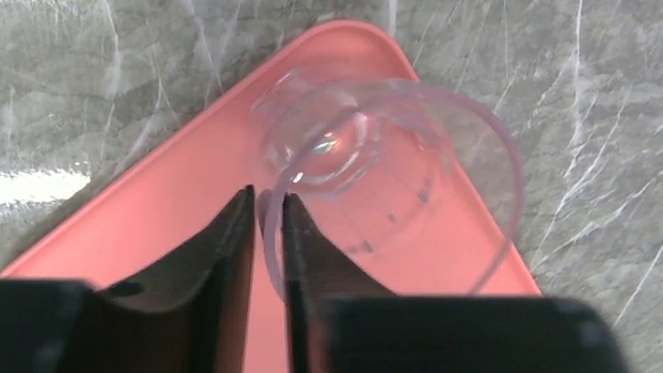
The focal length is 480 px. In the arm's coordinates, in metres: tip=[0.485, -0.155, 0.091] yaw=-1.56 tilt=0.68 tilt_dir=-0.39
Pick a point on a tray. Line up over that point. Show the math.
Tray: pixel (180, 217)
Going straight down, the gripper lands at: (228, 144)
Gap right in the image ≈ -0.022 m
Gap up in the image ≈ -0.034 m
Image right, in the arm's axes = (cos(yaw), sin(yaw)) = (cos(-1.56), sin(-1.56)) = (0.011, -1.000)
Image up, in the arm's axes = (-sin(yaw), cos(yaw)) = (1.000, 0.011)
Move = gap right × image right + gap up × image up = -0.022 × (0.011, -1.000) + (-0.034) × (1.000, 0.011) = (-0.034, 0.022) m
Goal = tip + move = (0.485, -0.155) + (-0.034, 0.022) = (0.451, -0.133) m
Length of the move = √((-0.034)² + 0.022²) = 0.040 m
Lined up already (within 0.02 m)? 0.040 ≥ 0.02, so no
